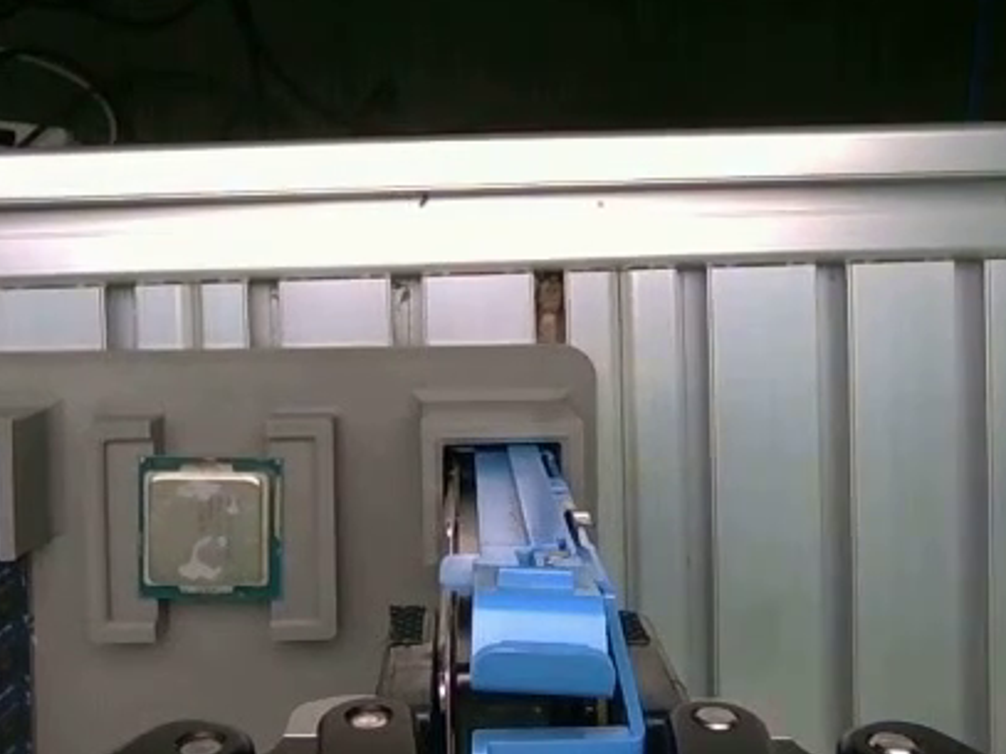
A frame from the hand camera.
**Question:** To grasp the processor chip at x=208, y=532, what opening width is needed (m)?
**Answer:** Somewhere near 0.037 m.

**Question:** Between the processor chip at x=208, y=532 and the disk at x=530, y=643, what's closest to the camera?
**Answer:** The disk is nearer.

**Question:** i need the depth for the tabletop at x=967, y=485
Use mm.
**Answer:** It's 279 mm away.

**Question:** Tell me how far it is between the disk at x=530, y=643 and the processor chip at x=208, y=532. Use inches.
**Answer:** About 6.0 in apart.

